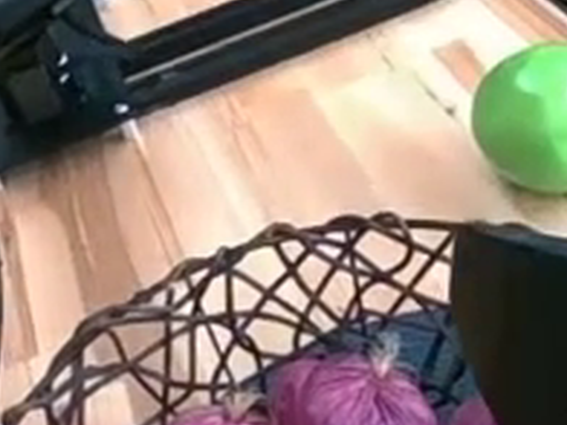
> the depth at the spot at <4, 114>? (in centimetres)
67.1cm
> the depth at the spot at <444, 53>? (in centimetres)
66.4cm
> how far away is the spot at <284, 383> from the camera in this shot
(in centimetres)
37.2cm
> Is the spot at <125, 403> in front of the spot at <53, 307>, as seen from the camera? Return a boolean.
True
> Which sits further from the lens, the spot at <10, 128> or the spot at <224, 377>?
The spot at <10, 128>
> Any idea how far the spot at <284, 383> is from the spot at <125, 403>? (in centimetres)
13.0cm
